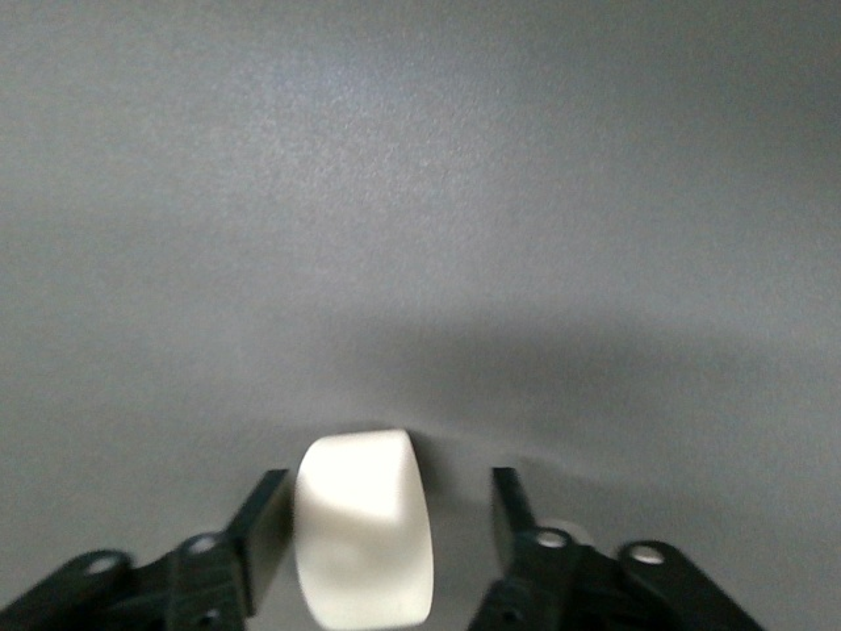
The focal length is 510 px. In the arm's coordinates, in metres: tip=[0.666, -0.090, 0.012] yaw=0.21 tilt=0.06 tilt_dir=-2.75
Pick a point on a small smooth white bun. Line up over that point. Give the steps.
Small smooth white bun: at (365, 543)
Going straight down, the gripper lands at: (392, 513)
Error right in the image ≈ -0.005 m
Error up in the image ≈ 0.002 m
Image right, in the arm's axes = (cos(yaw), sin(yaw)) = (cos(0.21), sin(0.21)) = (0.978, 0.208)
Image up, in the arm's axes = (-sin(yaw), cos(yaw)) = (-0.208, 0.978)
Move = error right × image right + error up × image up = -0.005 × (0.978, 0.208) + 0.002 × (-0.208, 0.978) = (-0.005, 0.001) m
Target = tip + move = (0.666, -0.090) + (-0.005, 0.001) = (0.661, -0.089) m
Length of the move = √((-0.005)² + 0.001²) = 0.005 m
Already lined up (within 0.02 m)? 0.005 < 0.02, so yes
